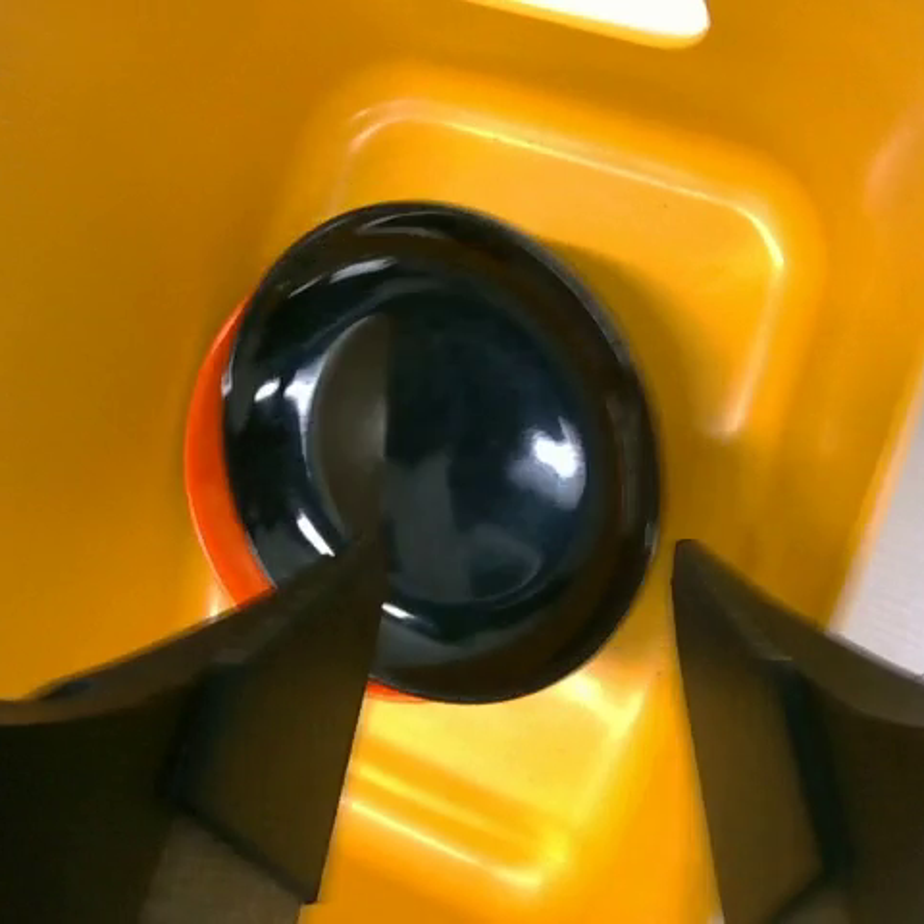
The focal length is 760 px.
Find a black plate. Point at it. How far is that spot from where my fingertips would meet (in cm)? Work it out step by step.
Where the fingertips would meet: at (524, 553), depth ≈ 14.9 cm
Black plate: at (414, 318), depth ≈ 22.8 cm
Forward = object depth - fingertip depth = 22.8 - 14.9 = 7.9 cm
Right of the fingertips ≈ -3.6 cm
Down from the fingertips ≈ -6.1 cm
Distance = √(forward² + right² + down²) = √(7.9² + (-3.6)² + (-6.1)²) = 10.6 cm
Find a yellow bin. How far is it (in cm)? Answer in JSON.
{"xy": [761, 187], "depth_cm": 22.8}
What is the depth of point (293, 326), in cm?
23.5
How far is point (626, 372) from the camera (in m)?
0.218
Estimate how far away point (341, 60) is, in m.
0.239
